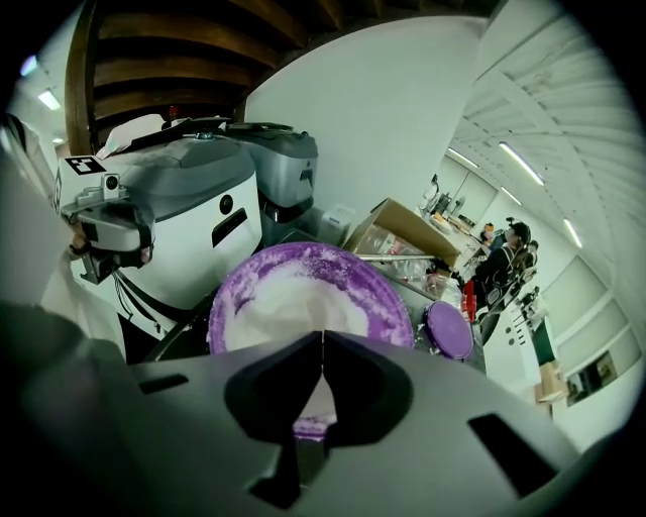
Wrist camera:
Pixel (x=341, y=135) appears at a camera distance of 94.5 centimeters.
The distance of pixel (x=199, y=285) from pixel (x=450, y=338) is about 66.4 centimeters.
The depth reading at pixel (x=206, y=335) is 19.9 centimeters.
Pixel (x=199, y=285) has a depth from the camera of 34.8 centimeters.
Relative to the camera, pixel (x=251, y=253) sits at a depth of 57.9 centimeters.
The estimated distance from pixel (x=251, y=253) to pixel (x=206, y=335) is 41.5 centimeters.
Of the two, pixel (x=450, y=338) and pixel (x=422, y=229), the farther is pixel (x=422, y=229).
